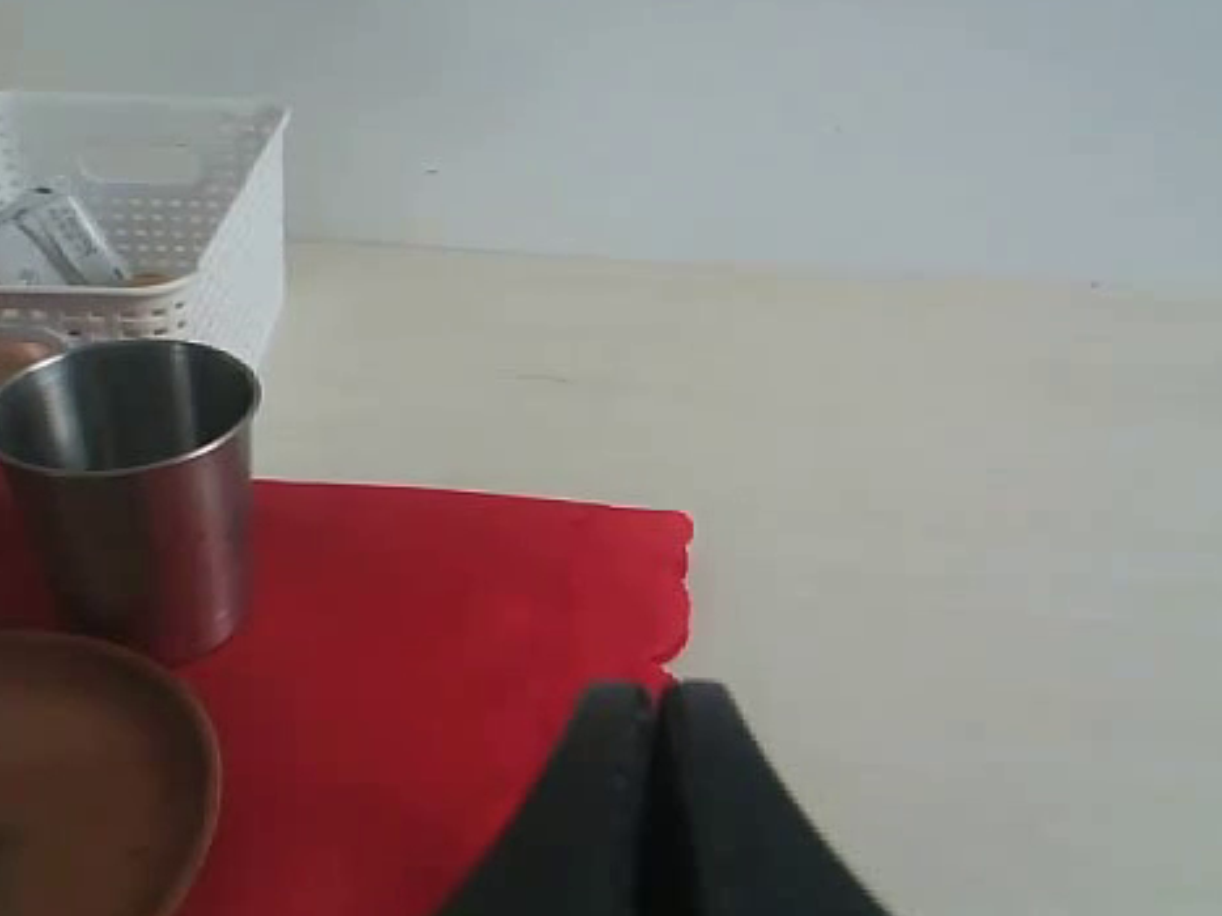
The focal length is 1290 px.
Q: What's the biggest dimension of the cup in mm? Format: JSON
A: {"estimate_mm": 91}
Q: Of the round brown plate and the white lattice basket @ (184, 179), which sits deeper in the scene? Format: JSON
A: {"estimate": "white lattice basket"}
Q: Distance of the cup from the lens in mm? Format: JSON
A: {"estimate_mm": 409}
